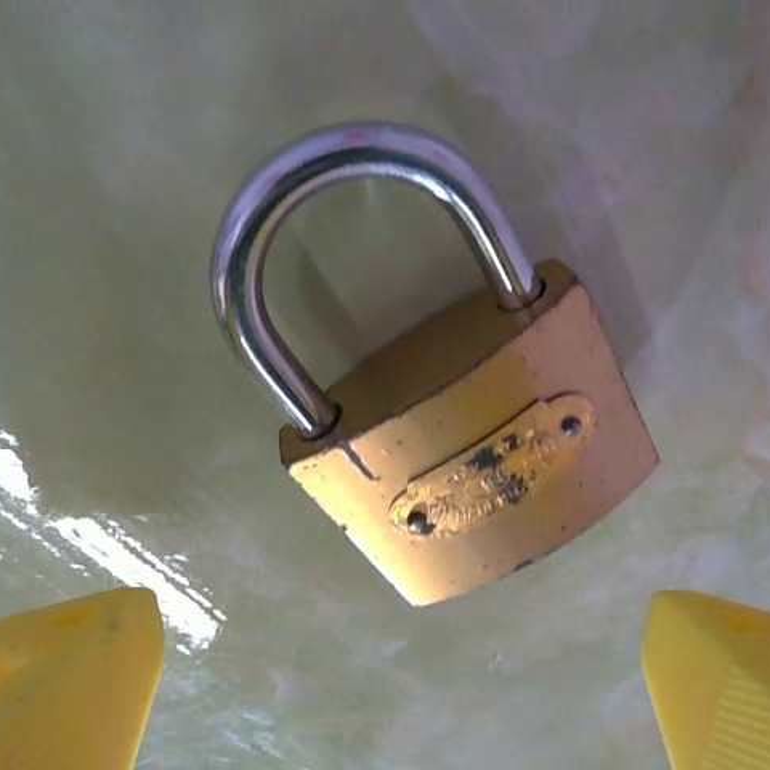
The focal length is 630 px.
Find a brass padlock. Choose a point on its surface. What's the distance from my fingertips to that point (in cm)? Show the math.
Where the fingertips would meet: pixel (401, 581), depth ≈ 9.5 cm
Brass padlock: pixel (485, 437), depth ≈ 8.6 cm
Ahead = object depth − fingertip depth = 8.6 − 9.5 = -0.9 cm
Right of the fingertips ≈ 1.1 cm
Down from the fingertips ≈ -2.3 cm
Straight-line distance = √(ahead² + right² + down²) = √((-0.9)² + 1.1² + (-2.3)²) = 2.7 cm
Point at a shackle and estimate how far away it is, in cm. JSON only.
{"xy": [347, 151], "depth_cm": 7.0}
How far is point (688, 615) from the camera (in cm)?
8.1
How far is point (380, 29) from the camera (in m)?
0.07
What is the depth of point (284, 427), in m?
0.09
